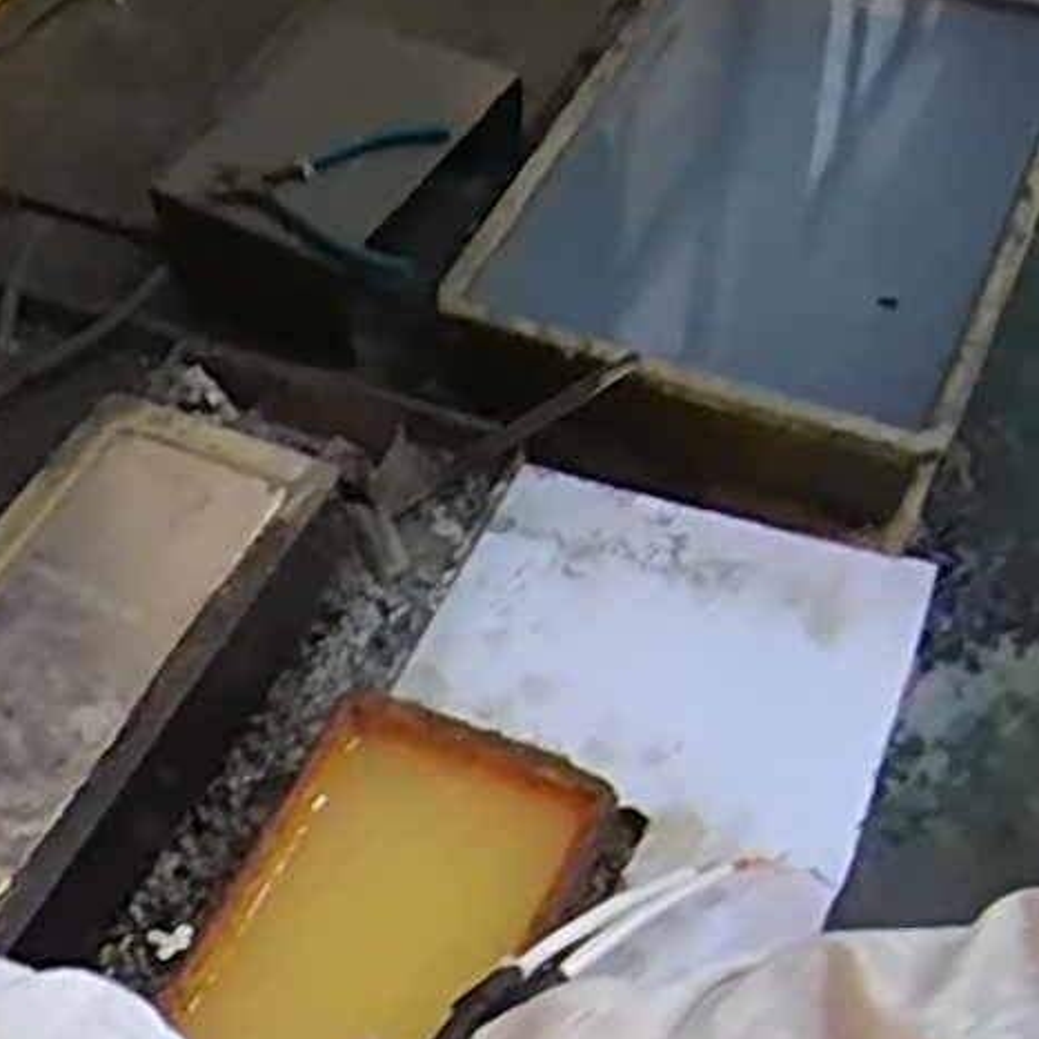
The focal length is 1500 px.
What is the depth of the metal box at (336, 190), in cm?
98.0
